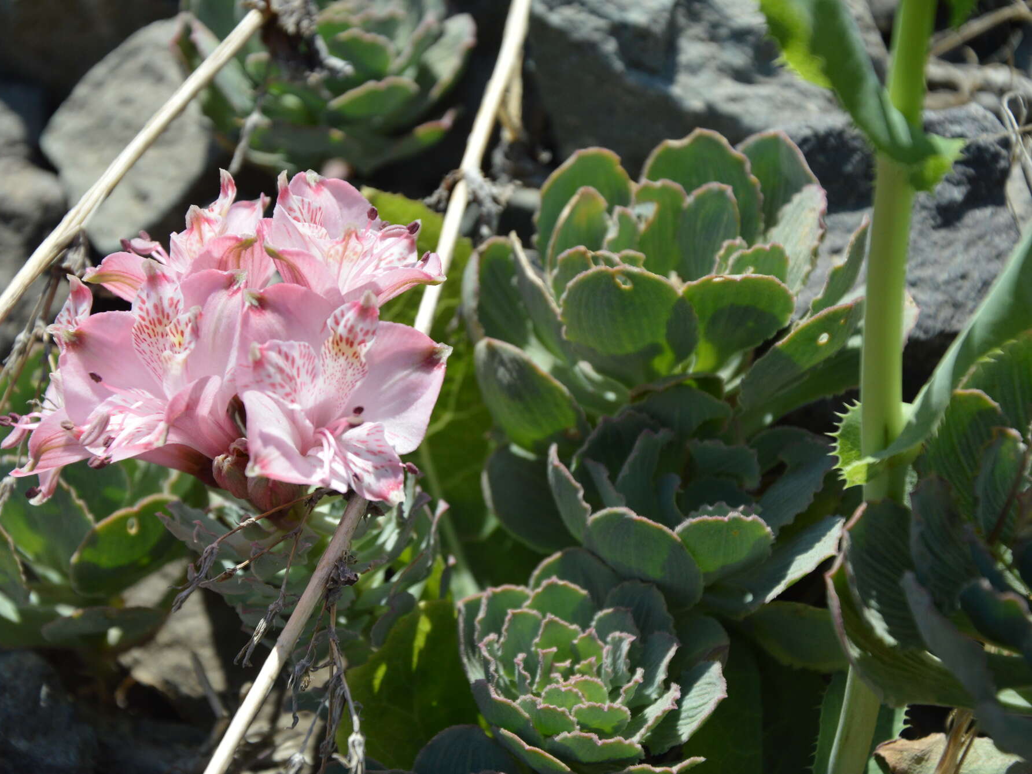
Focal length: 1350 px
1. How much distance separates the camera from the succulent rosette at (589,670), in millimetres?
The succulent rosette at (589,670) sits about 328 mm away.
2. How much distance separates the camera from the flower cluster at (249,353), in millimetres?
The flower cluster at (249,353) sits about 283 mm away.
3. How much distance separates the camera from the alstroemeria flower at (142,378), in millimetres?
The alstroemeria flower at (142,378) sits about 300 mm away.
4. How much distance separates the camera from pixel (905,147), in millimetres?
Pixel (905,147) sits about 254 mm away.
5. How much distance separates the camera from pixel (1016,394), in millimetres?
Pixel (1016,394) sits about 312 mm away.
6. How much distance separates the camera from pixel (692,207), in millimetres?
Pixel (692,207) sits about 371 mm away.
